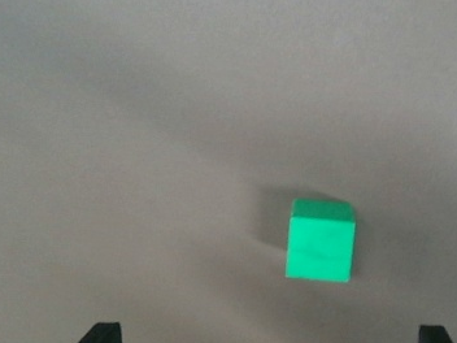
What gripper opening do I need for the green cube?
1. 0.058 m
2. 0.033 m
2.
